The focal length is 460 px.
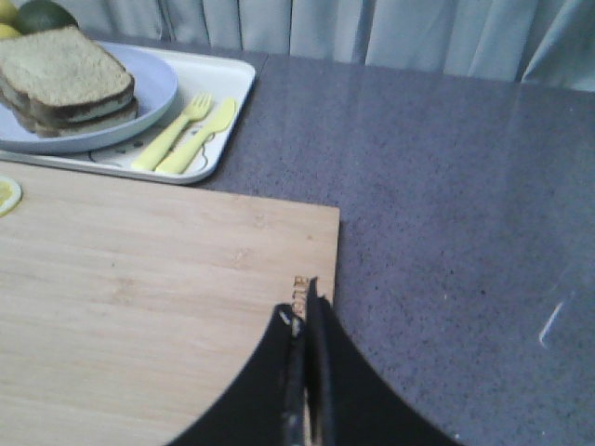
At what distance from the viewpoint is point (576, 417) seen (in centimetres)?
28.4

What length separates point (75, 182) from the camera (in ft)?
1.29

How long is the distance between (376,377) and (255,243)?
0.28 meters

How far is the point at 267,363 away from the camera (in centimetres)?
8.4

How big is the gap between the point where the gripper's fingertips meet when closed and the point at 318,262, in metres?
0.23

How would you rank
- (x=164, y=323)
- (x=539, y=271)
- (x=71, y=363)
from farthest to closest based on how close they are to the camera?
1. (x=539, y=271)
2. (x=164, y=323)
3. (x=71, y=363)

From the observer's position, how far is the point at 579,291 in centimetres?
36.8

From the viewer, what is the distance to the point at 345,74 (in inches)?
25.82

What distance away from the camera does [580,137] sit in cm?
57.0

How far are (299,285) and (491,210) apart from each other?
0.22m

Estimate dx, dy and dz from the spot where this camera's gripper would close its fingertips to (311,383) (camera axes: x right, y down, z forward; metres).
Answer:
(0.001, 0.003, -0.024)

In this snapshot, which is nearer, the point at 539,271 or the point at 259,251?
the point at 259,251

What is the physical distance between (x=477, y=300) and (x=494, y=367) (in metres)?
0.06

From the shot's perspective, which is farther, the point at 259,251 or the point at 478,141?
the point at 478,141

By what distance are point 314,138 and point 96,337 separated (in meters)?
0.32

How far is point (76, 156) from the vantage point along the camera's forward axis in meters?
0.45

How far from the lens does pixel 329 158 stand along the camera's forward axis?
48.8 centimetres

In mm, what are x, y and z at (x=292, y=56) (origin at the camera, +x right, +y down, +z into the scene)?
(-3, -235, 691)

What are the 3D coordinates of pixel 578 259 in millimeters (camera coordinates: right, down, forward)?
(244, 41, 397)

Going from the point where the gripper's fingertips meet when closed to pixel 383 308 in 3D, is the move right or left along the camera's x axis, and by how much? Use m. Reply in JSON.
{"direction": "right", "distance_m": 0.063}

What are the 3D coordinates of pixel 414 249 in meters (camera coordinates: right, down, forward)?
(0.102, 0.032, 0.390)

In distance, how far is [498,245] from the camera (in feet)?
1.32

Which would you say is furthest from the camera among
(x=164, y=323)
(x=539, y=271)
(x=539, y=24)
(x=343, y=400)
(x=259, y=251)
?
(x=539, y=24)

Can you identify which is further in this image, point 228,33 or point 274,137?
point 228,33

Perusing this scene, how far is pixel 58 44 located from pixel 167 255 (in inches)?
11.83

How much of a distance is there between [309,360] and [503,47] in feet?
2.25

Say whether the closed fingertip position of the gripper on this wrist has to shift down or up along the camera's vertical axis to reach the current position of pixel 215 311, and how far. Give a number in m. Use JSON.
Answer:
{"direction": "down", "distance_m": 0.034}
